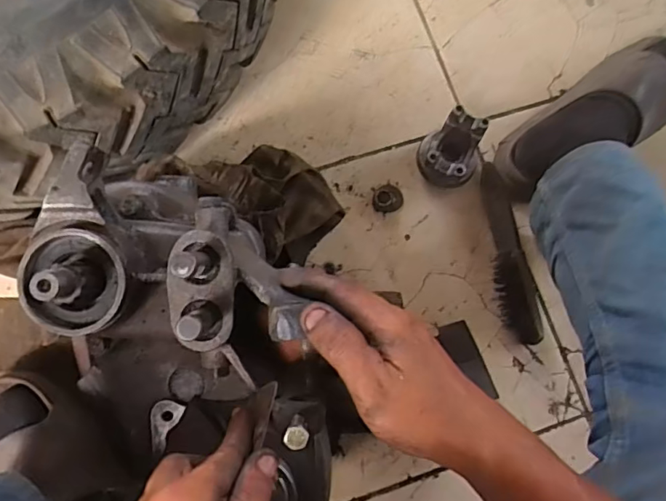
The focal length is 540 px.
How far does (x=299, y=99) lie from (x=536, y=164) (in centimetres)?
32.2

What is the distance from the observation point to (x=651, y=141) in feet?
2.77

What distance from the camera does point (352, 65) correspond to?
29.49 inches

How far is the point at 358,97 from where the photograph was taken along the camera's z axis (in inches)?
29.22

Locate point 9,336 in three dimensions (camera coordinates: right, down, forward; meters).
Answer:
(-0.349, 0.093, 0.583)

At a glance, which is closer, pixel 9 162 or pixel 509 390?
pixel 9 162

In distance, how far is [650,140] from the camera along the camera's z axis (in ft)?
2.77

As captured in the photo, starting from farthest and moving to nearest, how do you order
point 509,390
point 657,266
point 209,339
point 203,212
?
point 509,390 → point 657,266 → point 203,212 → point 209,339

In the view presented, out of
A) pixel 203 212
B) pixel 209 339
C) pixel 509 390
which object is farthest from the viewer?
pixel 509 390

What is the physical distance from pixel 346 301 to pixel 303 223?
1.061 ft

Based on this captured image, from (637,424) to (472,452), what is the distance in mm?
172

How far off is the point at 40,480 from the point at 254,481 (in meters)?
0.34

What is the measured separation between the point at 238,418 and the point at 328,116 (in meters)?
0.48

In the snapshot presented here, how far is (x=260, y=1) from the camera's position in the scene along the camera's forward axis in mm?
630

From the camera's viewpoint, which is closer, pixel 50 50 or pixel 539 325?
pixel 50 50

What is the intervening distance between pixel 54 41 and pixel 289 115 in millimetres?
298

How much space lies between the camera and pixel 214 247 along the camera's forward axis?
1.188 ft

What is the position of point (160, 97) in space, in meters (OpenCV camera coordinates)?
(-0.180, -0.160, 0.563)

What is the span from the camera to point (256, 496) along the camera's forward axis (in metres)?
0.29

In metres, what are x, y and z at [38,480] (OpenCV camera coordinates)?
(-0.284, 0.222, 0.521)

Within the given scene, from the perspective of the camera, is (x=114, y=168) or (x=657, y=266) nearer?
(x=657, y=266)

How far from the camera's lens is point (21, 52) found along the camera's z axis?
510 mm

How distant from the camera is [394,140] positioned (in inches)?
28.76
